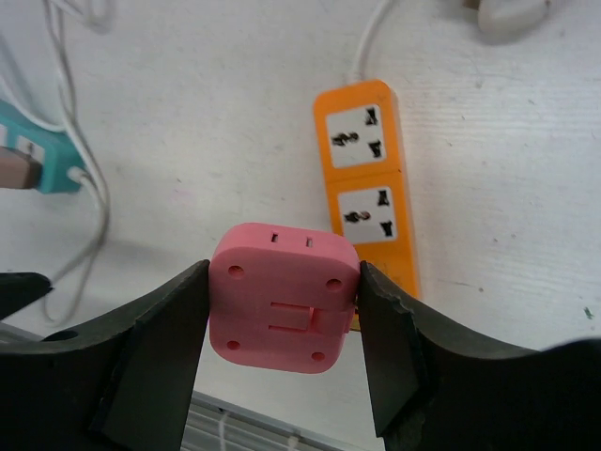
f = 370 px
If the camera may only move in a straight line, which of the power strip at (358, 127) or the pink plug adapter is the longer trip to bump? the power strip
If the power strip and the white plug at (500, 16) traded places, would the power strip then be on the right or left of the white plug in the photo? right
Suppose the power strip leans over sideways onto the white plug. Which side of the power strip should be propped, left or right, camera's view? right
